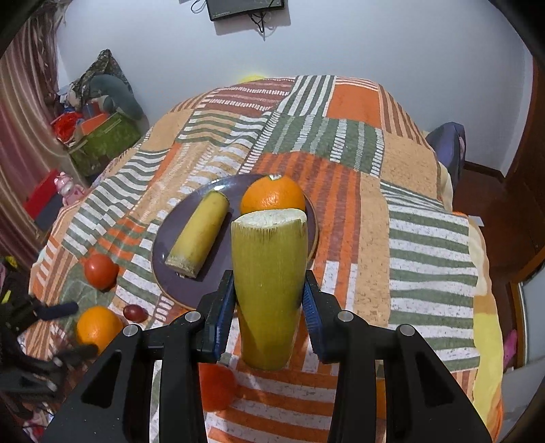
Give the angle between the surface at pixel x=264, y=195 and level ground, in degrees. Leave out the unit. 20
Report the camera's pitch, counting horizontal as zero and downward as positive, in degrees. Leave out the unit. 49
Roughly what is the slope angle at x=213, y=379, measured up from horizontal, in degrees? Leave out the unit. 38
